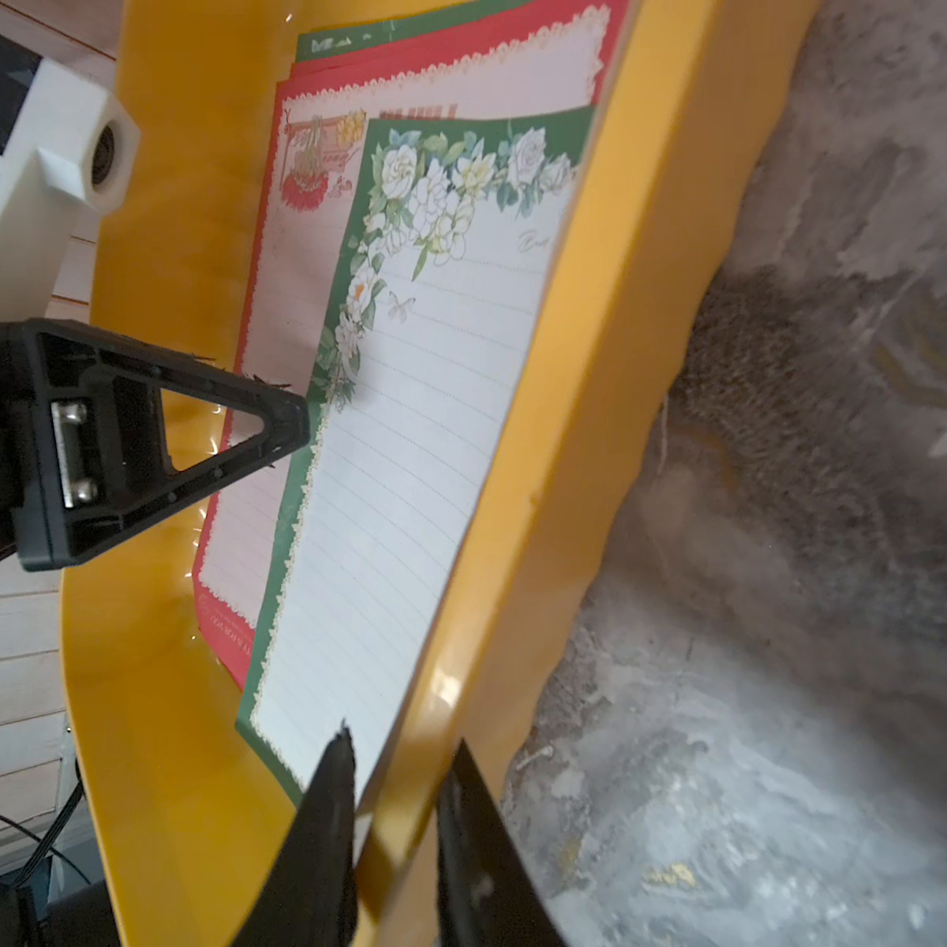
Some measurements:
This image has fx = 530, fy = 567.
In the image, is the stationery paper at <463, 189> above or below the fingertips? above
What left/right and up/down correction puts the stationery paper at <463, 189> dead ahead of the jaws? right 0.7 inches, up 3.4 inches
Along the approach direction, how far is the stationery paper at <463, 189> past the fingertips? around 4.1 inches
